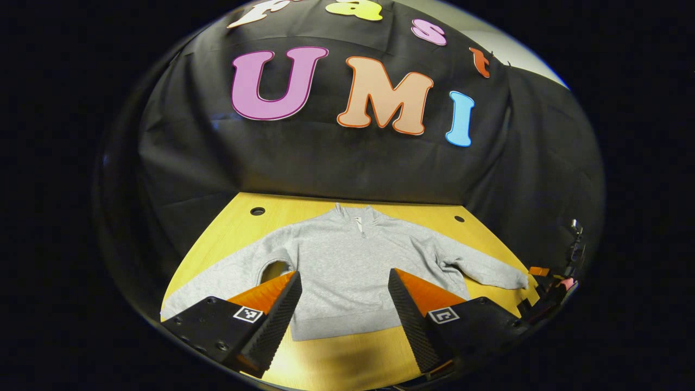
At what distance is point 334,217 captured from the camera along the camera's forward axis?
534 mm

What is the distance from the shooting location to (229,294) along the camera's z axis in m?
0.243

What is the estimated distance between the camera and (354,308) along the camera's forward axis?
274 millimetres

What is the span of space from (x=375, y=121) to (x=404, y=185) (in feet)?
0.964

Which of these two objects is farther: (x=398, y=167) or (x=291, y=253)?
(x=398, y=167)

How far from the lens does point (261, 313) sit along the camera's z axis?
0.065 m

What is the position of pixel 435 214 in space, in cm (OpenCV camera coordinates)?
(37.0, 7.2, 66.1)

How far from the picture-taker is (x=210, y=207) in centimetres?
55.6

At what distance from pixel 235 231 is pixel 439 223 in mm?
712

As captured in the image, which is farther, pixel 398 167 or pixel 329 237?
pixel 398 167

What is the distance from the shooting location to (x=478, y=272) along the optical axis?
1.122 feet

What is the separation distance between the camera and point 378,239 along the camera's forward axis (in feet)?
1.571

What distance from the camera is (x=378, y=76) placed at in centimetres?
39.8

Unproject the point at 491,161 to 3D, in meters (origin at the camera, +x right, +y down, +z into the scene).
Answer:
(0.708, -0.215, 0.615)

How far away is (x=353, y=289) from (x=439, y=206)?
24.14 inches

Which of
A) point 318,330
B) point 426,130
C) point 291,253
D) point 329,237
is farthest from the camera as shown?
point 426,130

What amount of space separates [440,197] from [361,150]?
1.425 feet

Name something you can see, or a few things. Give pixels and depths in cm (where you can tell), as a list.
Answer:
- yellow wooden table (348,358)
- grey zip-neck sweatshirt (348,266): 38.1 cm
